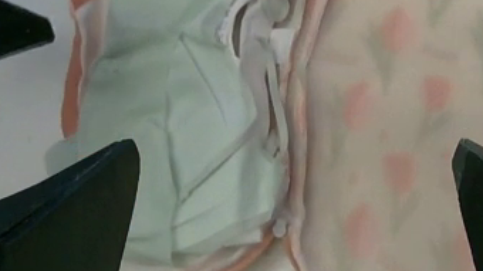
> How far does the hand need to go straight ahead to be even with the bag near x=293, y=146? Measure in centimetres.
About 10 centimetres.
